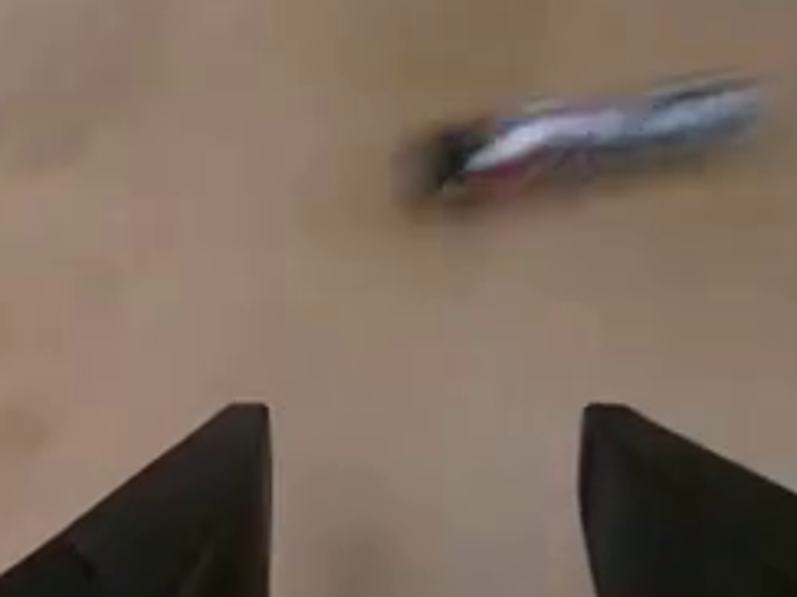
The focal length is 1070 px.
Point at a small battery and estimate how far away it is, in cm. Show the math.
Pixel: (552, 145)
Edge pixels: (419, 172), (763, 103)
Span in the image = sqrt((763 - 419)**2 + (172 - 103)**2) = 351 px
Actual span ~ 4.7 cm
Depth = focal length * actual span / span in the image = 1070 * 4.7 / 351 = 14.3 cm
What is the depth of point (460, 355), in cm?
13.4
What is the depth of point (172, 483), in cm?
8.4
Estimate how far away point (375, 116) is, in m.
0.15
